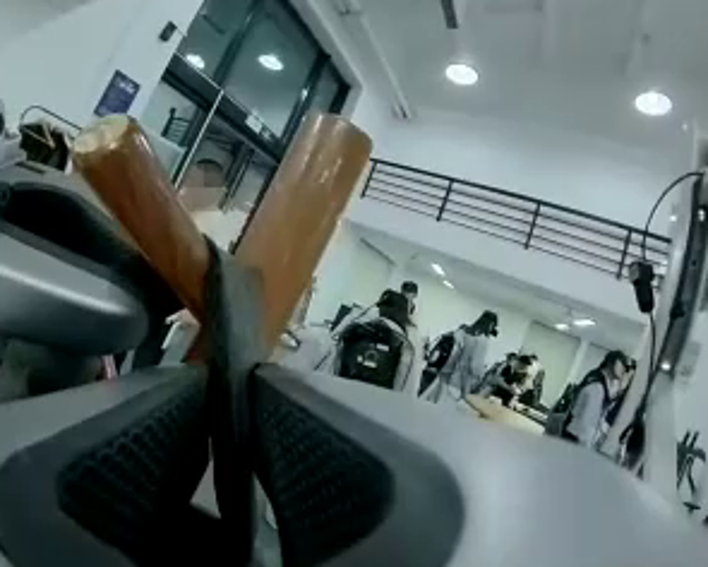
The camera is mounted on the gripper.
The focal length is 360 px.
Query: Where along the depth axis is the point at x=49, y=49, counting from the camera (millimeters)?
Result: The point at x=49, y=49 sits about 1680 millimeters away.
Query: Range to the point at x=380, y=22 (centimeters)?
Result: Maybe 479 centimeters.
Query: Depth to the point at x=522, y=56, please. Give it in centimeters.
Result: Its depth is about 470 centimeters.
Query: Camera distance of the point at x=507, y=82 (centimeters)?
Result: I'd say 541 centimeters.
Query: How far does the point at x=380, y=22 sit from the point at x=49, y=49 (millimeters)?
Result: Roughly 4779 millimeters in a straight line.
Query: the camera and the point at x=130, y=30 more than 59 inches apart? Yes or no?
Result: Yes
